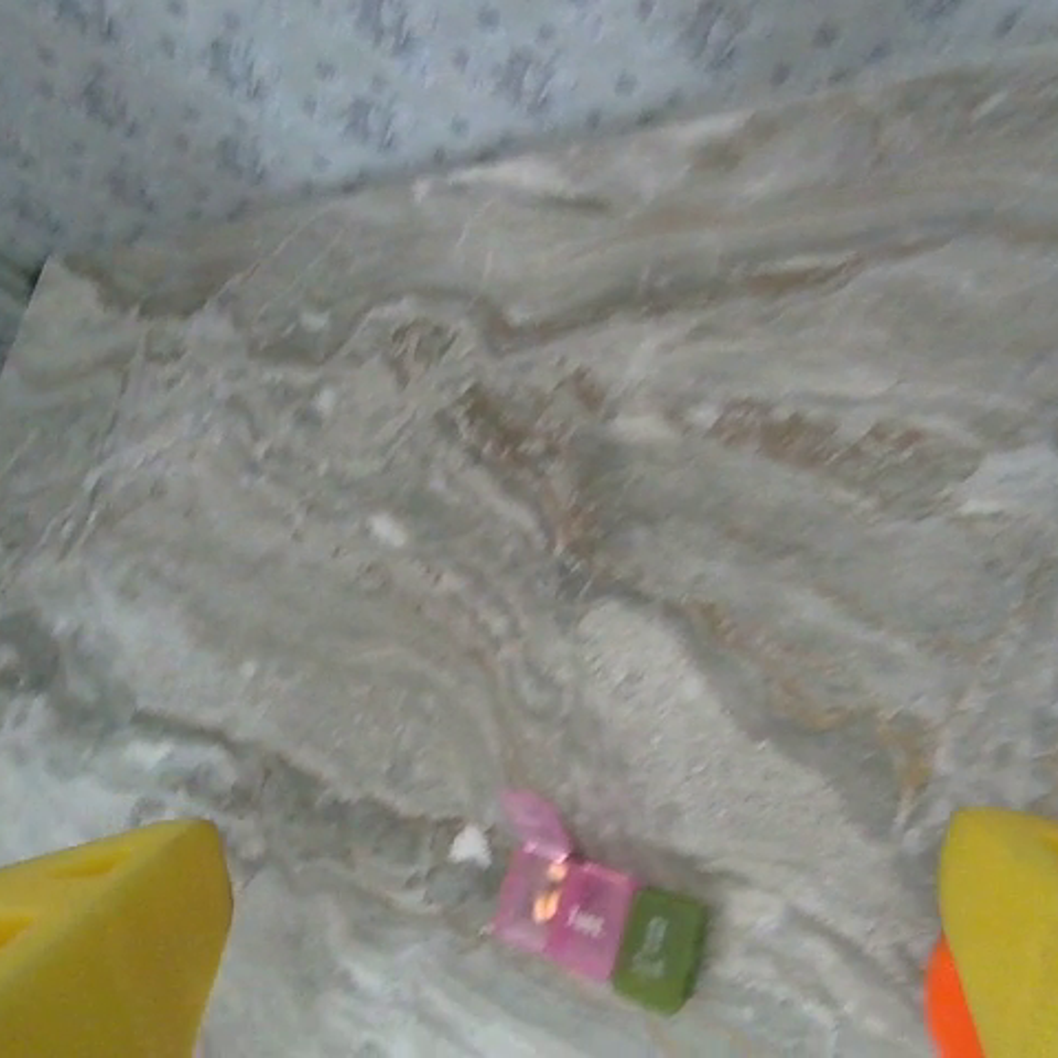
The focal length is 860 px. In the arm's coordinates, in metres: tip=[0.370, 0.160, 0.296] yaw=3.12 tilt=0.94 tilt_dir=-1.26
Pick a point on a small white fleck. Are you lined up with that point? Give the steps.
Small white fleck: at (470, 847)
Where the gripper would land if lowered vertically: (883, 898)
Error right in the image ≈ -0.181 m
Error up in the image ≈ 0.026 m
Image right, in the arm's axes = (cos(yaw), sin(yaw)) = (cos(3.12), sin(3.12)) = (-1.000, 0.022)
Image up, in the arm's axes = (-sin(yaw), cos(yaw)) = (-0.022, -1.000)
Move = error right × image right + error up × image up = -0.181 × (-1.000, 0.022) + 0.026 × (-0.022, -1.000) = (0.180, -0.030) m
Target = tip + move = (0.370, 0.160) + (0.180, -0.030) = (0.550, 0.130) m
Distance to move = √(0.180² + (-0.030)²) = 0.182 m
Lined up (within 0.02 m)? 0.182 ≥ 0.02, so no
